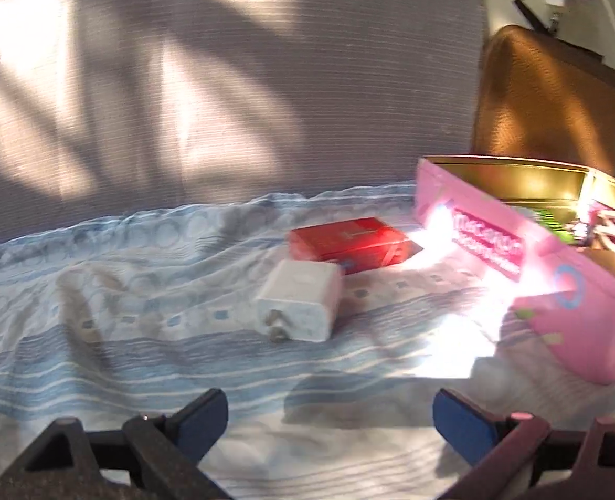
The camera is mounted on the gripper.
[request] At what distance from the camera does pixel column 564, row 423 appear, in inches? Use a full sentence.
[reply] The z-distance from the camera to pixel column 564, row 423 is 6.3 inches.
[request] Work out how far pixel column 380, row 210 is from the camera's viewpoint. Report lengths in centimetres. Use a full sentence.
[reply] The distance from the camera to pixel column 380, row 210 is 43.1 centimetres.
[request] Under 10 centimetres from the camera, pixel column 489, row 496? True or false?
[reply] true
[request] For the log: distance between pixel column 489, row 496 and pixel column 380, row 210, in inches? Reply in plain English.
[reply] Straight-line distance, pixel column 489, row 496 to pixel column 380, row 210: 15.4 inches.
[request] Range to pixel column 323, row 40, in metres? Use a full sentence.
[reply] Pixel column 323, row 40 has a depth from the camera of 0.369 metres.
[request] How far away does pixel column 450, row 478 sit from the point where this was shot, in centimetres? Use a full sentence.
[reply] Pixel column 450, row 478 has a depth from the camera of 14.2 centimetres.
